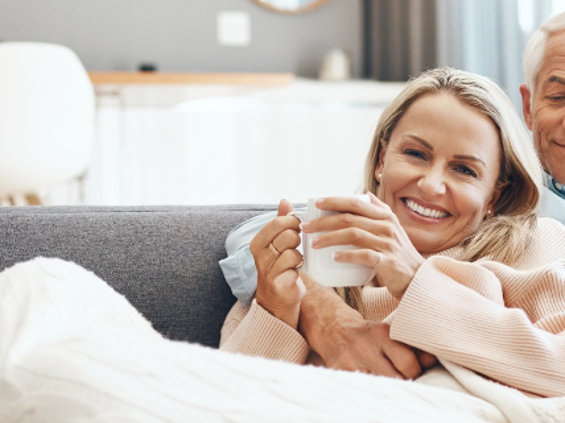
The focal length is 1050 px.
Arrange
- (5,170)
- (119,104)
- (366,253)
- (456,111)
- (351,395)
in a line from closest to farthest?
(351,395), (366,253), (456,111), (5,170), (119,104)

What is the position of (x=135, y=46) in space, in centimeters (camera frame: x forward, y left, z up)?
(512, 68, 77)

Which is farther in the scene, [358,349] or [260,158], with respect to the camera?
[260,158]

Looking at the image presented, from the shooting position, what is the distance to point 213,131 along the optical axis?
4554mm

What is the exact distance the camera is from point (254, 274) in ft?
4.39

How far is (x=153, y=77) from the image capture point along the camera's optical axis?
13.4 feet

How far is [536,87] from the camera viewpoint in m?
1.60

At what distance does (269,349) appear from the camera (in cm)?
119

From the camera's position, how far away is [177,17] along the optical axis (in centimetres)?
515

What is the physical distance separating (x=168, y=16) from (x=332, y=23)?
0.80 metres

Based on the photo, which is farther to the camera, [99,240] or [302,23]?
[302,23]

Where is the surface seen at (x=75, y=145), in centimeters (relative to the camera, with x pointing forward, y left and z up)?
(361, 67, 21)

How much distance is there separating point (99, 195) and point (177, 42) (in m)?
1.04

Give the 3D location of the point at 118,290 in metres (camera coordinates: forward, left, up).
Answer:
(1.39, 0.21, -0.10)

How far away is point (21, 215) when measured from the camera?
1428 mm

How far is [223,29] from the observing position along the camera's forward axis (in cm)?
518

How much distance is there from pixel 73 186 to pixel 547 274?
342 centimetres

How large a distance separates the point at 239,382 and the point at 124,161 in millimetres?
3599

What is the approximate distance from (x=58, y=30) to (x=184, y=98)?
98 cm

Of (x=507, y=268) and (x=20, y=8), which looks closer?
(x=507, y=268)

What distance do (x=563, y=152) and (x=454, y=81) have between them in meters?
0.26

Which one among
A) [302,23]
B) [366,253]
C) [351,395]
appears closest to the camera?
[351,395]

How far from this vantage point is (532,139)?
1.56 meters
